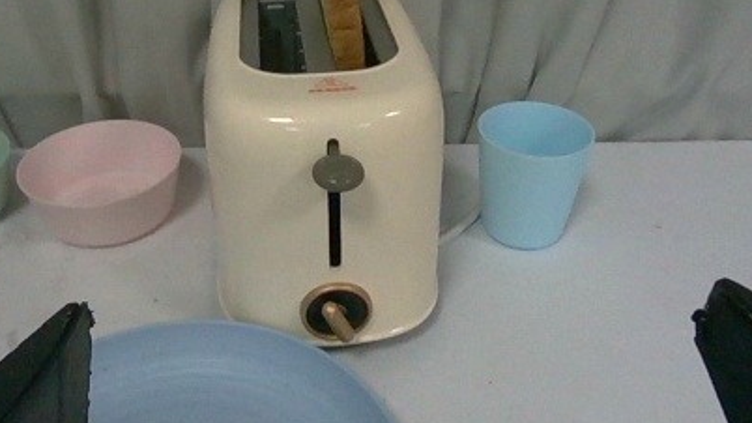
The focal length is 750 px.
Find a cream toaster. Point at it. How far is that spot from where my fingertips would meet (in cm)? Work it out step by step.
Where the fingertips would meet: at (364, 307), depth: about 10.0 cm
Cream toaster: at (324, 154), depth: about 36.9 cm
Forward = object depth - fingertip depth = 36.9 - 10.0 = 26.9 cm
Right of the fingertips: about 0.1 cm
Down from the fingertips: about -1.5 cm
Distance = sqrt(forward^2 + right^2 + down^2) = sqrt(26.9^2 + 0.1^2 + (-1.5)^2) = 26.9 cm
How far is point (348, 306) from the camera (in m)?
0.41
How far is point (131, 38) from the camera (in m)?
0.56
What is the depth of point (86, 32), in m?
0.56
